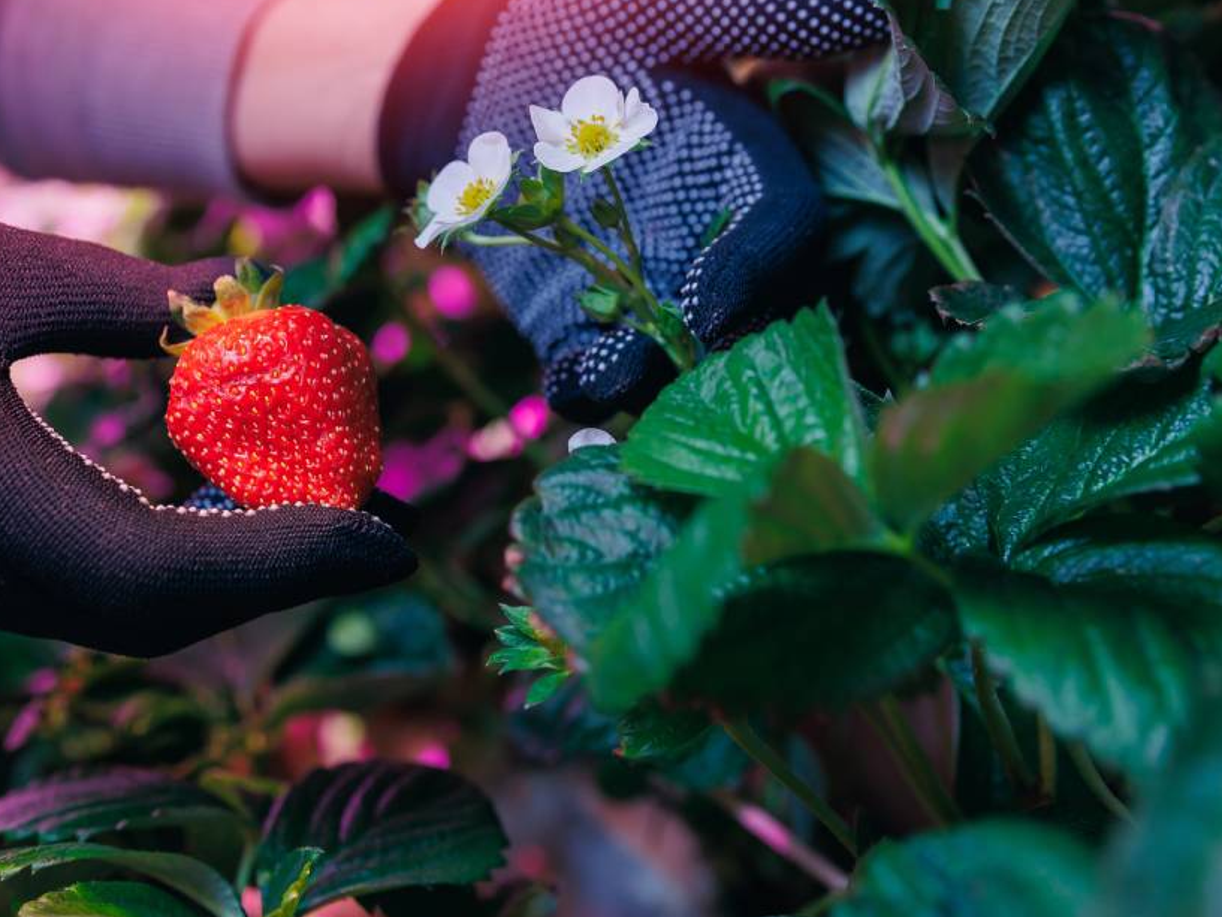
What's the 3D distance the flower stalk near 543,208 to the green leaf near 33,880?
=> 154mm
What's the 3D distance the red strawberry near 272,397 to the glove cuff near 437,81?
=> 135mm
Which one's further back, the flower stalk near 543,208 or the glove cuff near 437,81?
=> the glove cuff
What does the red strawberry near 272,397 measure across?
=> 40mm
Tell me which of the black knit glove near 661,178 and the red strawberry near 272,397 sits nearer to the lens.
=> the red strawberry
